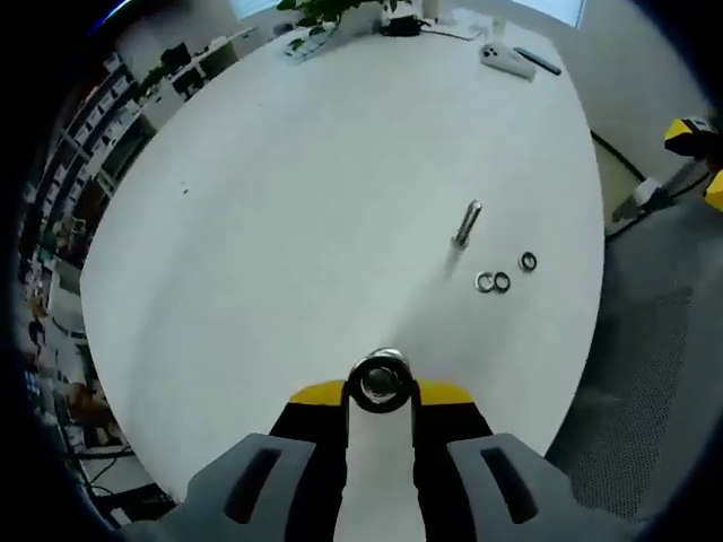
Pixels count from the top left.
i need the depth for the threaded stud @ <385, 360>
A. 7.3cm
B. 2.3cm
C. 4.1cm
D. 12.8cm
D
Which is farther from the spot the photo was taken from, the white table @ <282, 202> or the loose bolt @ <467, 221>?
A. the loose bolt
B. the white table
B
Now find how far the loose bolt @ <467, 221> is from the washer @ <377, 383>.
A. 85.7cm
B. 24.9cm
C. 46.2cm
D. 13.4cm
D
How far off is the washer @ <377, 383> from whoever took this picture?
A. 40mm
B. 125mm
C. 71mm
B
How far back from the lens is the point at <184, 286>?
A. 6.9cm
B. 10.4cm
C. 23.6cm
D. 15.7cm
C
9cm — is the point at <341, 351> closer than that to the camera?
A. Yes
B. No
B
